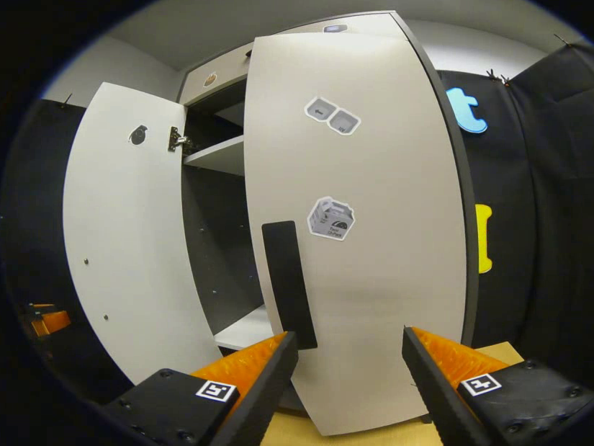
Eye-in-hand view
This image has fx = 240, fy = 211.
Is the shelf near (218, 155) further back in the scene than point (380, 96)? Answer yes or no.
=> yes
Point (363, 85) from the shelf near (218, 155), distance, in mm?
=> 327 millimetres
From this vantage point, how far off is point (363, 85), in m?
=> 0.262 metres
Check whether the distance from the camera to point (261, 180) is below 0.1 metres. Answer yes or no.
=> no
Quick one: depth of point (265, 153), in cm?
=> 30.1 centimetres
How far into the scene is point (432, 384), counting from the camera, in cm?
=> 6.5 centimetres
